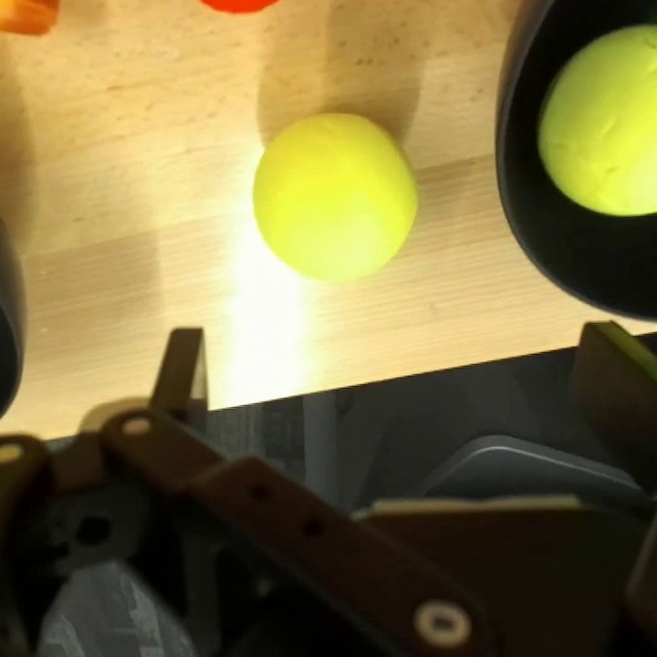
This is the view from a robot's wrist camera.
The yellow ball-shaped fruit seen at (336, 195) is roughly 0.06 m across.
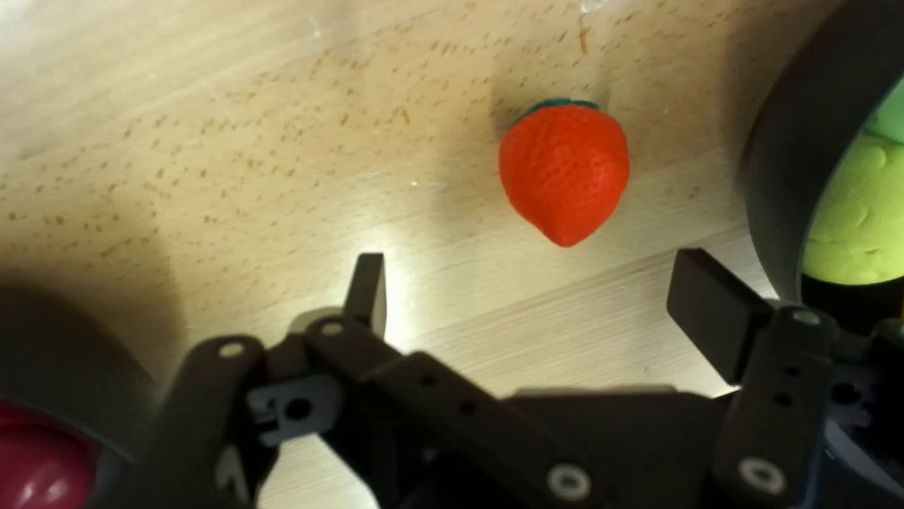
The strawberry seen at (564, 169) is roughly 0.04 m across.
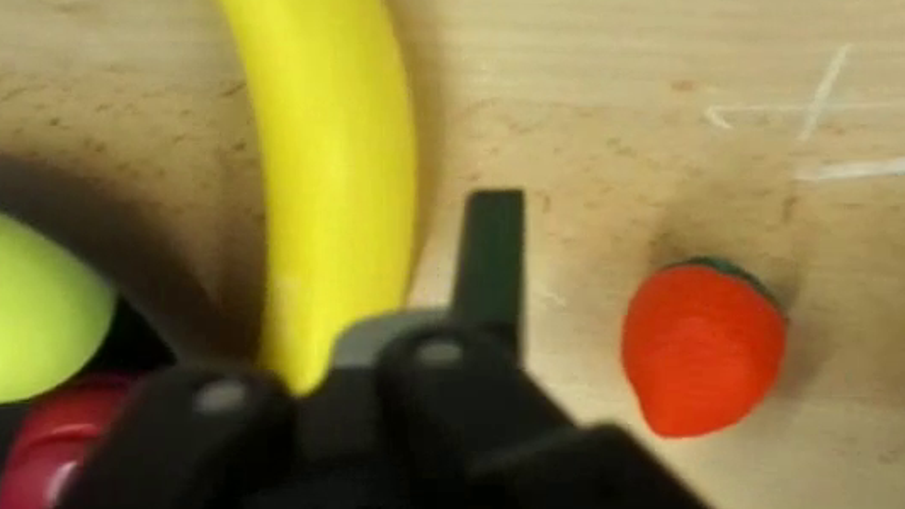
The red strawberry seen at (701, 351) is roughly 0.04 m across.
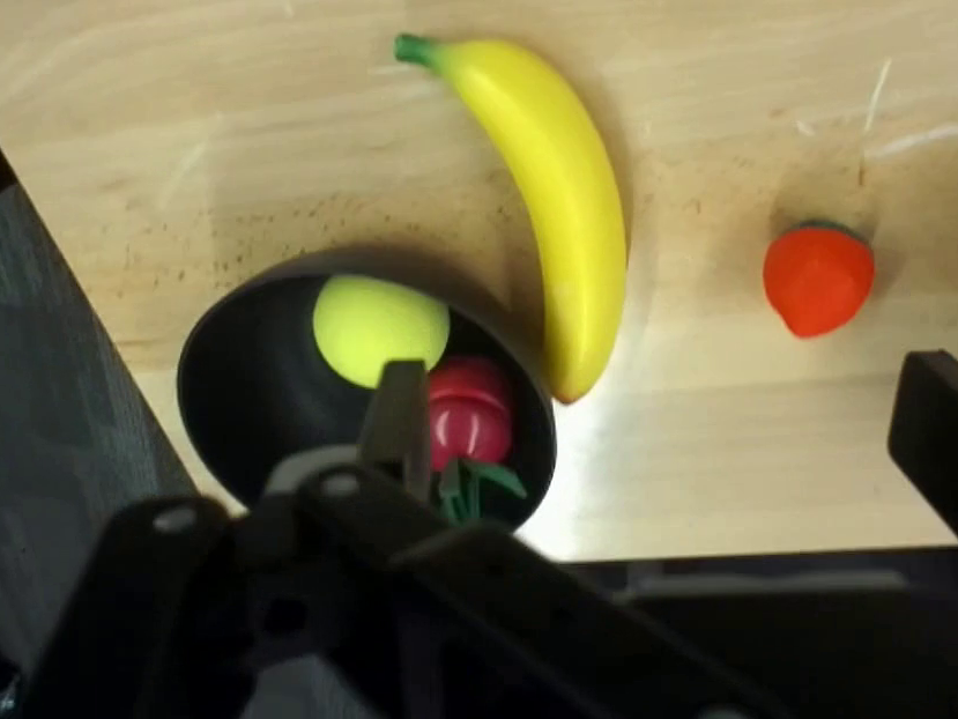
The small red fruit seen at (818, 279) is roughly 0.04 m across.
